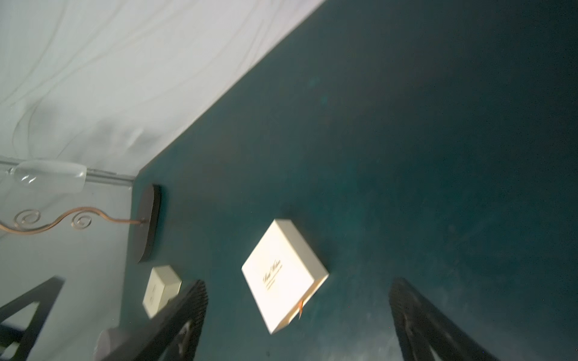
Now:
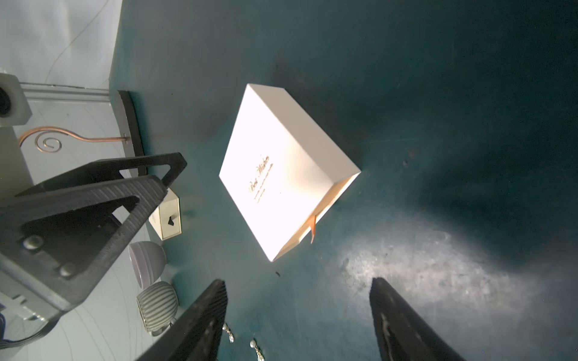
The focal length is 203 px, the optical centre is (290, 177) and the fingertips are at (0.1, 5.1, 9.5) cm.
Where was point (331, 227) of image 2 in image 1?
[311, 310]
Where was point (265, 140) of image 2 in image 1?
[279, 251]
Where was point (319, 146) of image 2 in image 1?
[308, 258]
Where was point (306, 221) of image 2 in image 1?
[297, 304]
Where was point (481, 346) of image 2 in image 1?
out of view
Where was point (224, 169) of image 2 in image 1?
[246, 264]
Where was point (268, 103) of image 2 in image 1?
[283, 231]
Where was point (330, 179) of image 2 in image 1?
[313, 278]
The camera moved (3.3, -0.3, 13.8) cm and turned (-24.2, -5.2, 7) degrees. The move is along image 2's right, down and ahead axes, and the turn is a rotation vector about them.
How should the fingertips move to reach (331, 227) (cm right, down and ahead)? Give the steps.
Match in image 1: (311, 310)
Lens distortion: small, but non-square pixels can throw off triangulation
Depth by eye ≈ 16.2 cm
Right of the camera ≈ 3.3 cm
Down from the camera ≈ 3.7 cm
Offset = (right, down, depth) − fingertips = (3.3, 3.7, 16.2) − (0.1, 5.1, 9.5) = (3.2, -1.4, 6.7) cm
Between the fingers? no
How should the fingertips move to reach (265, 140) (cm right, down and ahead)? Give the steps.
Match in image 1: (279, 251)
Lens distortion: small
Corrected for the turn = (279, 251) rotated by (24.2, 5.2, -7) degrees = (301, 162)
Parallax in x = 301 − 265 = 36 px
Pixels from centre = 301 − 290 = 11 px
Depth = (focal length × move right − pixels from centre × move ahead) / parallax = (203 × 3.3 − 11 × 13.8) / 36 = (669.9 − 151.8) / 36 = 518.1 / 36 = 14.4 cm
Right of the camera = (x − centre x) × depth / focal length = (265 − 290) × 14.4 / 203 = -1.8 cm
Down from the camera = (y − centre y) × depth / focal length = (140 − 177) × 14.4 / 203 = -2.6 cm
Offset = (right, down, depth) − fingertips = (-1.8, -2.6, 14.4) − (0.1, 5.1, 9.5) = (-1.9, -7.7, 4.9) cm
Between the fingers? no
